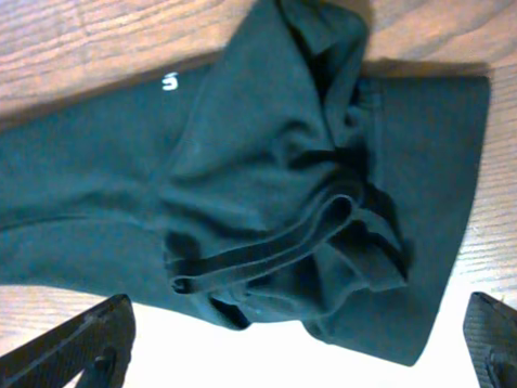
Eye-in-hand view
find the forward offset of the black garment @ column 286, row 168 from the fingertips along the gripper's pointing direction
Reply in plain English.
Roughly 5.8 in.

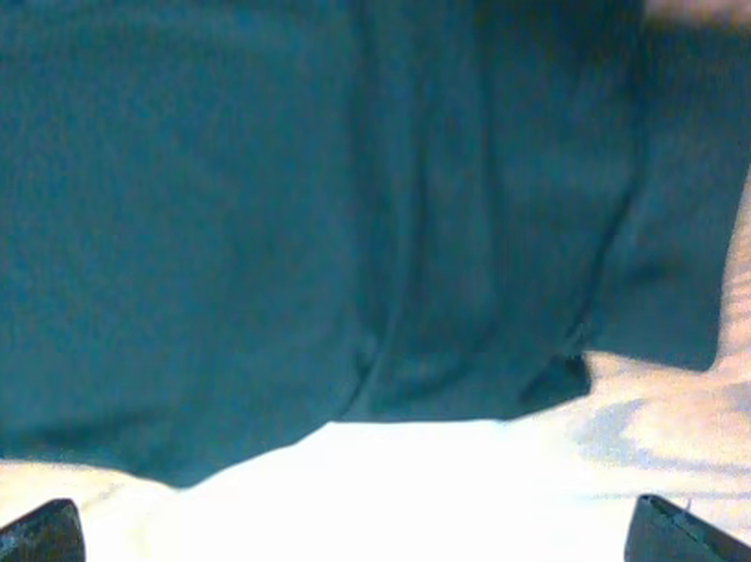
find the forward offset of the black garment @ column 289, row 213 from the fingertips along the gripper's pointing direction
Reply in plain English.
Roughly 12.7 in.

